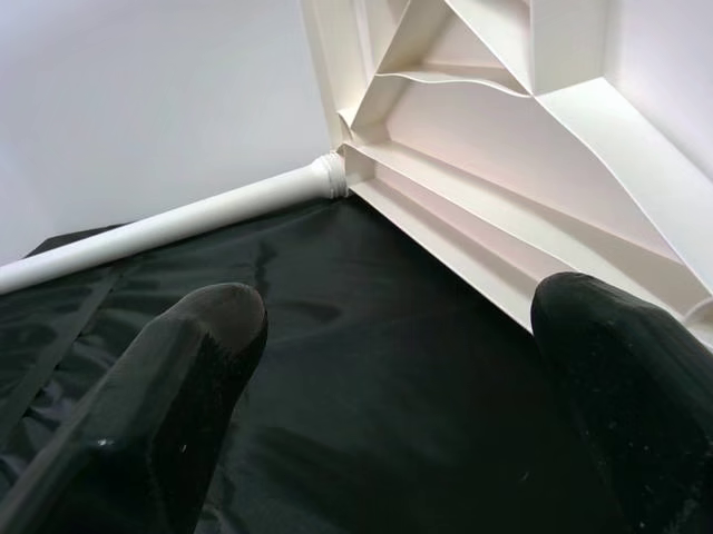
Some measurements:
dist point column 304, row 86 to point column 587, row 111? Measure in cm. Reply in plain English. About 39 cm apart.
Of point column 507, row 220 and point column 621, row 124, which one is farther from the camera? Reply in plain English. Point column 507, row 220.
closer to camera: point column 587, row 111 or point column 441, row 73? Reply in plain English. Point column 587, row 111 is in front.
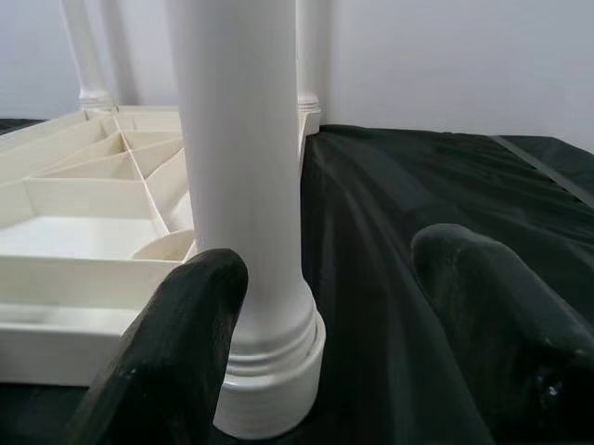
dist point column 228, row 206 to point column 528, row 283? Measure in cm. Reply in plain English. About 9 cm apart.
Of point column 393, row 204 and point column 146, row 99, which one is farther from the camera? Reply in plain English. Point column 146, row 99.
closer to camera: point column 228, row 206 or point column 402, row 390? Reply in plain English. Point column 228, row 206 is in front.
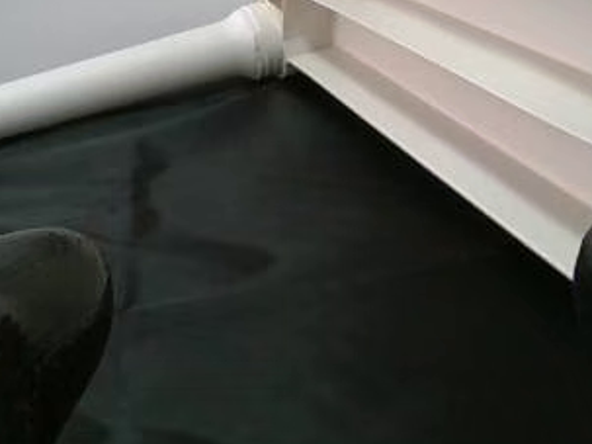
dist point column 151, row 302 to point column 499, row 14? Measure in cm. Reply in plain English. About 18 cm apart.
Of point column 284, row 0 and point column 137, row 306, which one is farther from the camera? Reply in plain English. Point column 284, row 0.
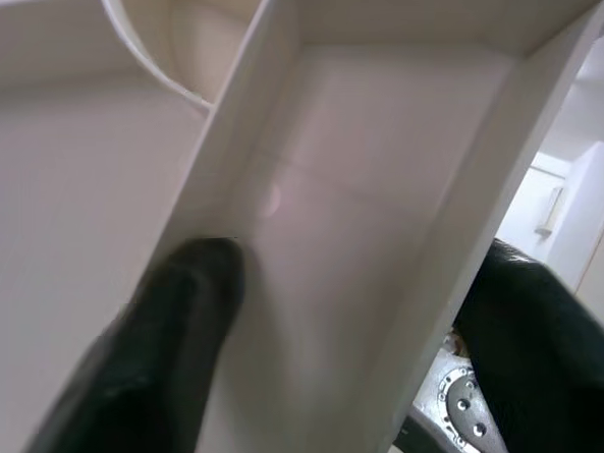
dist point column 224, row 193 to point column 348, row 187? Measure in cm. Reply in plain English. About 3 cm apart.
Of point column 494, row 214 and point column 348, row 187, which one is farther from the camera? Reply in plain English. Point column 348, row 187.
